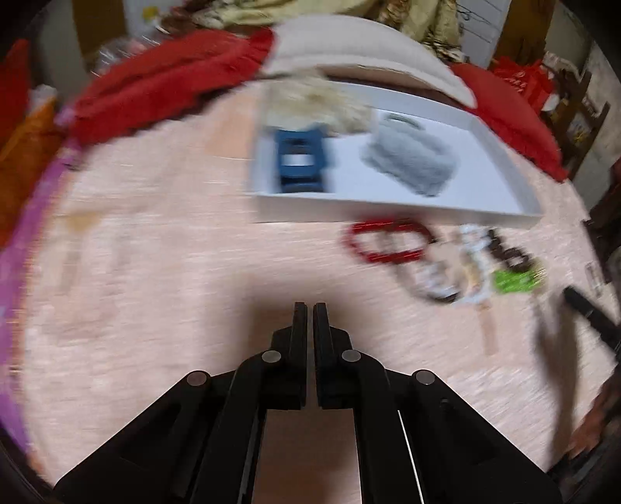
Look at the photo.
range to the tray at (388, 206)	17.1 centimetres
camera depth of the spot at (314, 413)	12.1 centimetres
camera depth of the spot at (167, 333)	13.5 centimetres
